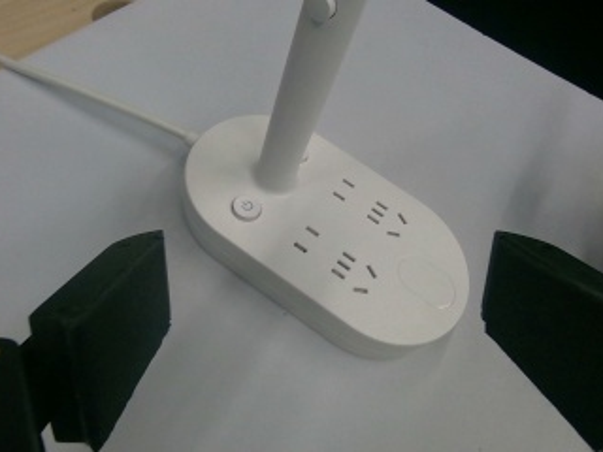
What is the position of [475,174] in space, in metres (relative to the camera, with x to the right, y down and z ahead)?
(0.137, -0.041, 0.327)

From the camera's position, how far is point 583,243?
12.56 inches

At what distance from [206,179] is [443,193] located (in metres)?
0.179

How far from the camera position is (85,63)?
28.4cm

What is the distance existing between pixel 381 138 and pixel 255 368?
19.9 cm

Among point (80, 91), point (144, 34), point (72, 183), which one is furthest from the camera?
point (144, 34)

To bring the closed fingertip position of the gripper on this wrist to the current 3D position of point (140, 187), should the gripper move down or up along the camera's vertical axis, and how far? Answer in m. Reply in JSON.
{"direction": "up", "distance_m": 0.031}

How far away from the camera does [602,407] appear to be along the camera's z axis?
70 mm

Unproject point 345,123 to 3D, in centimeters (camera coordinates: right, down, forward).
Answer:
(3.4, -7.9, 31.8)

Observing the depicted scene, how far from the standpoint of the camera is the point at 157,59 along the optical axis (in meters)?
0.303

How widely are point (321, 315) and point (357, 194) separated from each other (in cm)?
7.7

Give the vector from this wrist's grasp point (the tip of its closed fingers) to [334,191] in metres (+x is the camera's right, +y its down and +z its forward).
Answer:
(0.013, -0.028, 0.129)

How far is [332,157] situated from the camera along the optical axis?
0.257 metres

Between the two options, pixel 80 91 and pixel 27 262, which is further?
pixel 80 91

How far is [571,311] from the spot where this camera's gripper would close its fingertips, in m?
0.058

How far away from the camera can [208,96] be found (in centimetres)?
29.6

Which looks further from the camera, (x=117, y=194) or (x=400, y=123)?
(x=400, y=123)

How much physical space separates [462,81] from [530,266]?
0.349 m

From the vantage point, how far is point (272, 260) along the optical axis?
211mm

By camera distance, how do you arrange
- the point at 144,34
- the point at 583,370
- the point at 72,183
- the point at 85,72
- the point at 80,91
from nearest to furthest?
1. the point at 583,370
2. the point at 72,183
3. the point at 80,91
4. the point at 85,72
5. the point at 144,34

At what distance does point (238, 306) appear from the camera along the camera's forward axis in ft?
0.739

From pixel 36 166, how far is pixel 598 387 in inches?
10.72

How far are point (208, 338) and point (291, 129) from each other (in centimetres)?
11.5

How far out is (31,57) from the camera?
27.6 cm

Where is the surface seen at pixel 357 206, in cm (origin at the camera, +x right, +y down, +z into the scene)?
(3.2, -1.2, 24.2)

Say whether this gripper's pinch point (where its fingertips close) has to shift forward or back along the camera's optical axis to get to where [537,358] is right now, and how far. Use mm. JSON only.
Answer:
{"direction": "back", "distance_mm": 31}

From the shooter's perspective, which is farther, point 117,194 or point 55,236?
point 117,194
